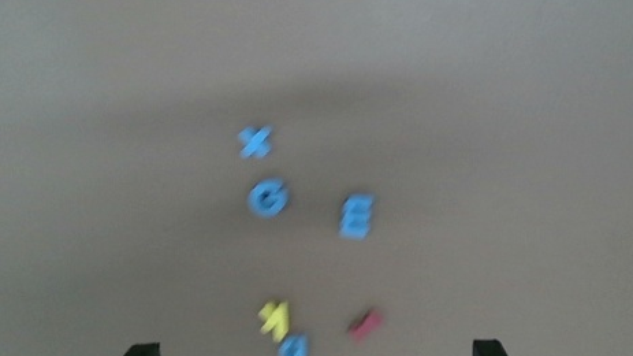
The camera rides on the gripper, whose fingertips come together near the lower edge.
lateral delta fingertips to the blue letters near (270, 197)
Left 6.1 cm

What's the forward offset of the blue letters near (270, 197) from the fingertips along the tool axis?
Around 32.6 cm

